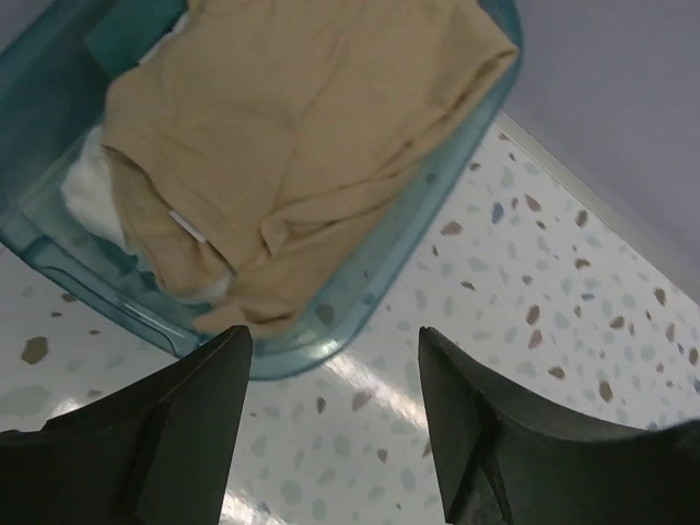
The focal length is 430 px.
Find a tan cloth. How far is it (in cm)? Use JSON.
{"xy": [278, 125], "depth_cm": 29.5}
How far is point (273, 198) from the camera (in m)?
0.30
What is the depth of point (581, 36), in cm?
33.4
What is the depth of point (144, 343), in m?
0.30
